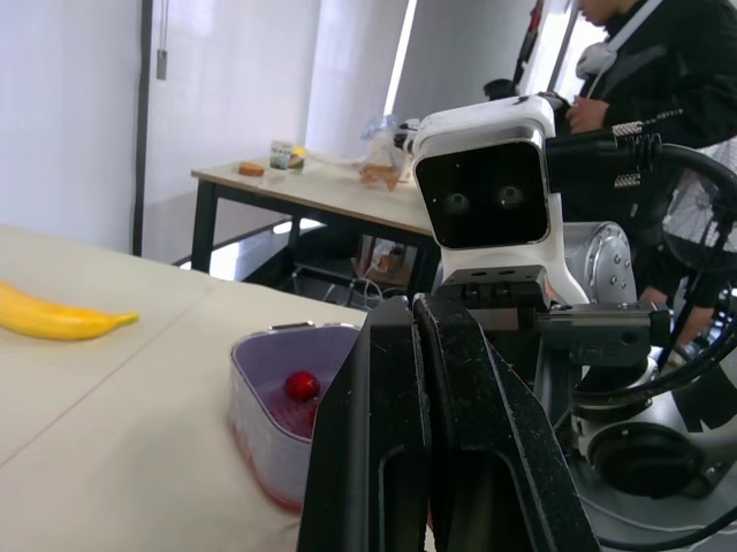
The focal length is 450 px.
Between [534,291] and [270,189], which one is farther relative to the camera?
[270,189]

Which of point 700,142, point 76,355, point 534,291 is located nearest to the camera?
point 534,291

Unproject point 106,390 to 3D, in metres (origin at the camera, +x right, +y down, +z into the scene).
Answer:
(-0.236, 0.103, 0.402)

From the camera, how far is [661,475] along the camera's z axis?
0.263m

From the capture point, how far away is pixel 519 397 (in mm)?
65

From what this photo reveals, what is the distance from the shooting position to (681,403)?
0.274 meters

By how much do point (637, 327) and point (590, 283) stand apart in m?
0.098

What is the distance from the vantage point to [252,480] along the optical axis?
0.339 m

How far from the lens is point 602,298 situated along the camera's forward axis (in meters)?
0.240

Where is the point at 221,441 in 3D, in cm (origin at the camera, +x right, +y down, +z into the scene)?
(-12.2, 13.5, 36.9)

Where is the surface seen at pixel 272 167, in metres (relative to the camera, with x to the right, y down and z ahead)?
(-0.326, -0.365, 1.511)

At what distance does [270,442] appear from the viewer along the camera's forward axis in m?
0.312

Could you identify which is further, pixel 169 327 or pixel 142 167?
pixel 142 167

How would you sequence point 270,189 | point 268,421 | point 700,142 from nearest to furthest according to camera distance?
point 268,421 < point 700,142 < point 270,189

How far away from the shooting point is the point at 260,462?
32.6cm

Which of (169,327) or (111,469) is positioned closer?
(111,469)

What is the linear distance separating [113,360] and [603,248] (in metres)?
0.442

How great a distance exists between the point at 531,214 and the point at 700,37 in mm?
1066

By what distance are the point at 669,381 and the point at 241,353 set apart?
303 millimetres

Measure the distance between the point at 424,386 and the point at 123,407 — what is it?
1.314 ft

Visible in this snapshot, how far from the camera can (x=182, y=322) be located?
0.539m

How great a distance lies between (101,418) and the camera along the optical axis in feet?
1.214
